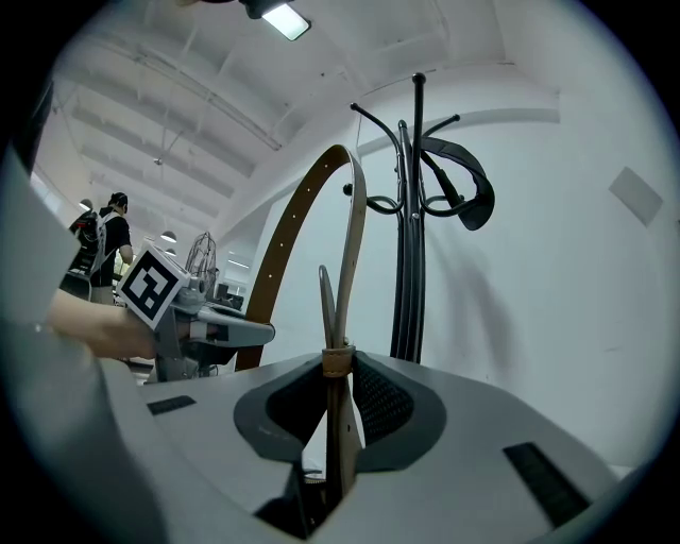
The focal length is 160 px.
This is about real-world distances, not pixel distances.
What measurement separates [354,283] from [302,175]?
1049 mm

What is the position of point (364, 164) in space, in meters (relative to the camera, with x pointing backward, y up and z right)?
(-0.863, 0.659, 0.142)

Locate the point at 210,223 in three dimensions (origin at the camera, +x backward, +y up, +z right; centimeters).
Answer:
(-344.4, 128.5, -344.3)

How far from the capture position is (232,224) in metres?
2.14

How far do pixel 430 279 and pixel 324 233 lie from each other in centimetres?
59.5

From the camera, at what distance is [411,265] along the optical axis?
9.89 inches

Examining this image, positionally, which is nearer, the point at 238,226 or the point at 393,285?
the point at 393,285

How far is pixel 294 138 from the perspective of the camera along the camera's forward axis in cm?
185.0

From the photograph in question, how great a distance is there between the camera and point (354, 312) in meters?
0.61

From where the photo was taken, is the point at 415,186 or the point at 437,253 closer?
the point at 415,186

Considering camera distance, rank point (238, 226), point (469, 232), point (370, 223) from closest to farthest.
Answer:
1. point (469, 232)
2. point (370, 223)
3. point (238, 226)

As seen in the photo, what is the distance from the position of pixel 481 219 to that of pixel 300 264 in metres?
0.84

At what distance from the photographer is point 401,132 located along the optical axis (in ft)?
1.19

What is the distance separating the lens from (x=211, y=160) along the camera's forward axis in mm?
2159

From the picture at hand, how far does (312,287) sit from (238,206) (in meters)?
2.41

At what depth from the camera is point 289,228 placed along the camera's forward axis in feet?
0.76

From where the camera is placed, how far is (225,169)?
7.909 feet

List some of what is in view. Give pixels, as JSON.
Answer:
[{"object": "ceiling lamp", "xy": [279, 19]}]
